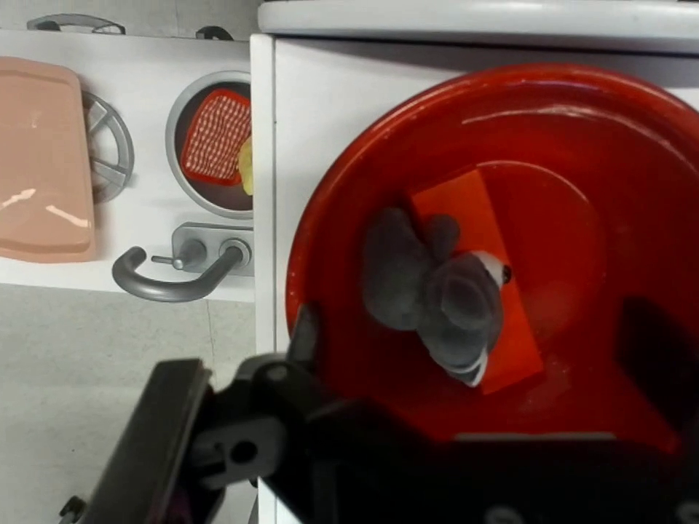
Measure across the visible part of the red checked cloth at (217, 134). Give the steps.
Physical span ≈ 10.6 cm
Opposite edges: (208, 182), (227, 90)
Span in the image = √((227 - 208)² + (182 - 90)²) = 94 px
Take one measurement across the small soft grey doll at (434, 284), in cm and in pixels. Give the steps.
Physical span ≈ 6.2 cm
Opposite edges: (366, 234), (499, 332)
Span in the image = √((499 - 366)² + (332 - 234)²) = 165 px
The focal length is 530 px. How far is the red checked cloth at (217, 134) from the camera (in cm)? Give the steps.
Distance = focal length × physical span / span in the image = 530 × 10.6 / 94 = 59.8 cm
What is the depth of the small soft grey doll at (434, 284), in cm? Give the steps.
Distance = focal length × physical span / span in the image = 530 × 6.2 / 165 = 19.9 cm
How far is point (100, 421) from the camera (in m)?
1.284
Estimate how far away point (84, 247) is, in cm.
62.9
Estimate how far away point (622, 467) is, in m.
0.089
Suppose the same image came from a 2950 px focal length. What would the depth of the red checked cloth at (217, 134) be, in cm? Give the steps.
Distance = focal length × physical span / span in the image = 2950 × 10.6 / 94 = 332.7 cm
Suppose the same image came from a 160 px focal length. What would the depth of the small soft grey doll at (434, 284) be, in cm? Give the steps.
Distance = focal length × physical span / span in the image = 160 × 6.2 / 165 = 6.0 cm
